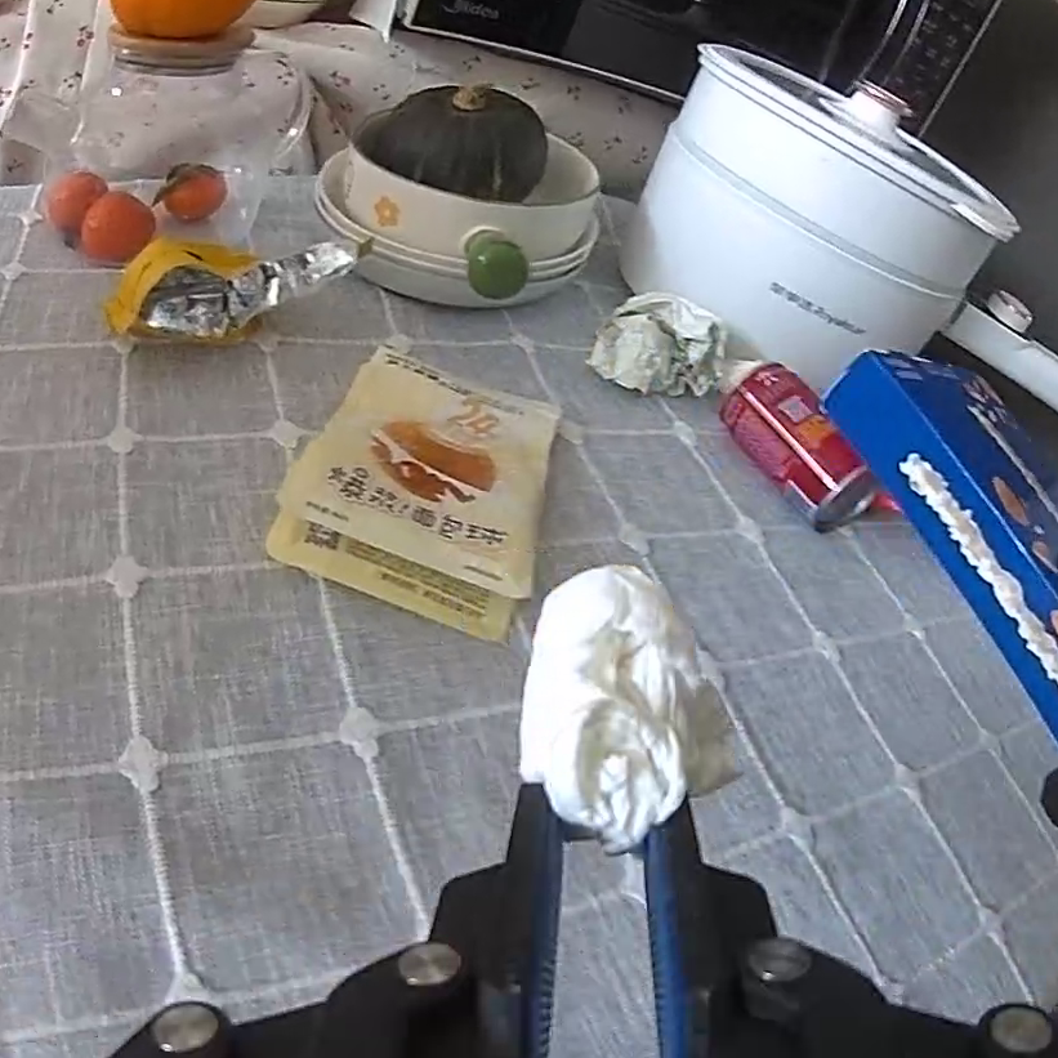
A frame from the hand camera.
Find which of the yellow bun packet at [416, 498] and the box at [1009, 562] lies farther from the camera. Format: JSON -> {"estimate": "yellow bun packet"}
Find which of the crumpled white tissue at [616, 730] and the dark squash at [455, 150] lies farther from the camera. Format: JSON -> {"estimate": "dark squash"}
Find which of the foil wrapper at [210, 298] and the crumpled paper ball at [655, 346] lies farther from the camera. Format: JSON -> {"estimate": "crumpled paper ball"}
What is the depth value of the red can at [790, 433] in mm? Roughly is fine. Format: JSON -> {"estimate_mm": 390}
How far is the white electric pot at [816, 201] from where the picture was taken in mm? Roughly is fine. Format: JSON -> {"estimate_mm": 378}
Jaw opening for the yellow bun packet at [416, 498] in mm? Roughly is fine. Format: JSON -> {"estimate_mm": 94}
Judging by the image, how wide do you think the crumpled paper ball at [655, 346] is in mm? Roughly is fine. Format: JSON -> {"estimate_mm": 71}
